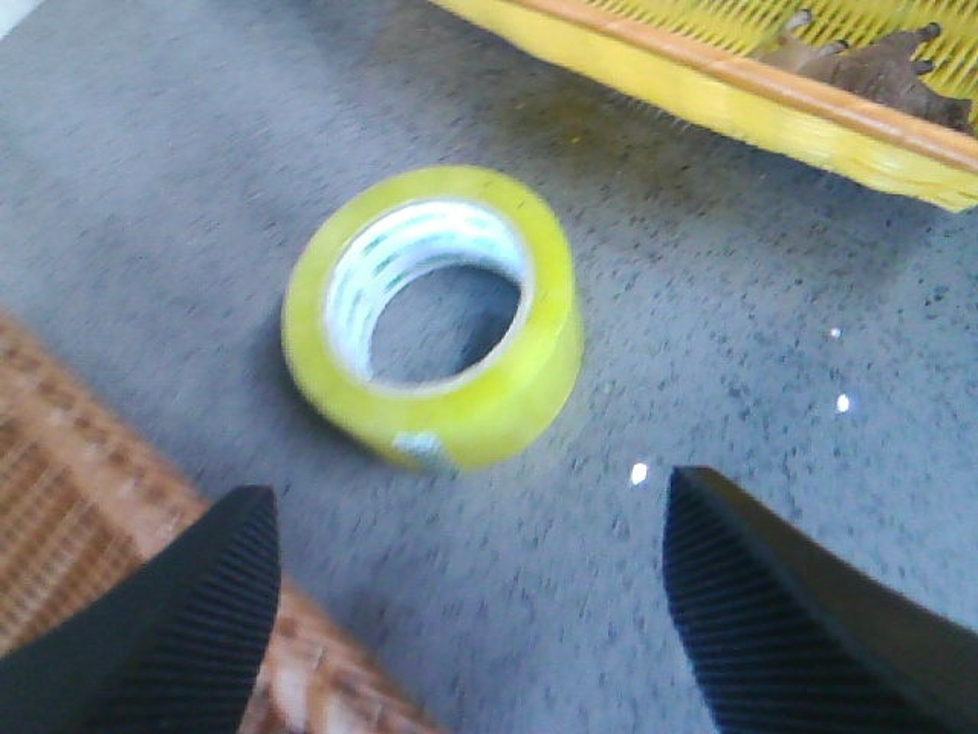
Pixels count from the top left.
Prompt: Please identify which of the brown basket located at column 77, row 462 and the tape is nearest the camera.
Response: Should be the brown basket.

Prompt: For a 20 cm opening, is the tape narrow enough? Answer yes or no.
Response: yes

